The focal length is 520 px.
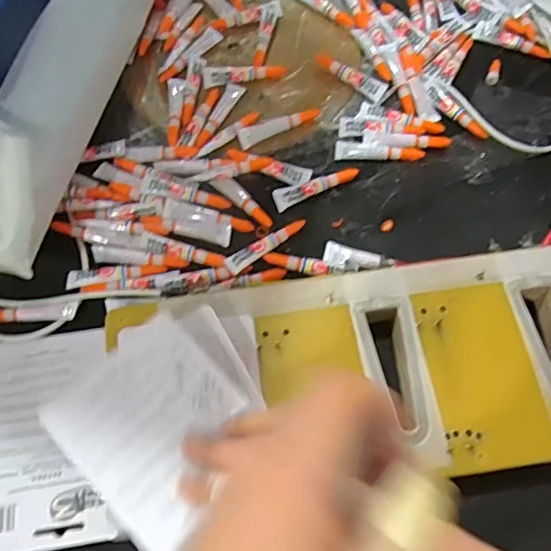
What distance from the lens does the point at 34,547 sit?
39.3 cm

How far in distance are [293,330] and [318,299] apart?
0.110ft

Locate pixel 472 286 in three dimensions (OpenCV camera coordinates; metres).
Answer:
(0.162, 0.009, 0.433)

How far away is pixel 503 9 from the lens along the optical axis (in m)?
0.59

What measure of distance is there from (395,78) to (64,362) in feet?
1.41

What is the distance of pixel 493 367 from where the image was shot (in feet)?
1.33

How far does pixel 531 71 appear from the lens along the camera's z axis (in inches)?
22.24

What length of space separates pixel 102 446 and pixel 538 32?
1.962ft

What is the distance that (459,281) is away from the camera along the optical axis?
1.433 ft

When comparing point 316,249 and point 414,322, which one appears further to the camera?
point 316,249

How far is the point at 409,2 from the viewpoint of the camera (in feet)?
2.00

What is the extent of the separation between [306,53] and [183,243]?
0.26m

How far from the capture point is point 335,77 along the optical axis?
557 millimetres

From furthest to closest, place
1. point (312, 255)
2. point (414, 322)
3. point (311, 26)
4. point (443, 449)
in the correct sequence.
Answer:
point (311, 26) → point (312, 255) → point (414, 322) → point (443, 449)

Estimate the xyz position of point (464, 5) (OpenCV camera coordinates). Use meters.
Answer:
(0.216, -0.308, 0.599)

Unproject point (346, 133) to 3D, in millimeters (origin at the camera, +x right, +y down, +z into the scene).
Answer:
(72, -145, 535)

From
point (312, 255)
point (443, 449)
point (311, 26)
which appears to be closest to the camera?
point (443, 449)

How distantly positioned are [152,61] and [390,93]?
10.22 inches

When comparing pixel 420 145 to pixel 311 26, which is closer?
pixel 420 145

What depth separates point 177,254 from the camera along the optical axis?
0.48 m

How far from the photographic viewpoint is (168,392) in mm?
365

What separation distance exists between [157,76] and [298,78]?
15.1 cm

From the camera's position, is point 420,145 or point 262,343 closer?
point 262,343
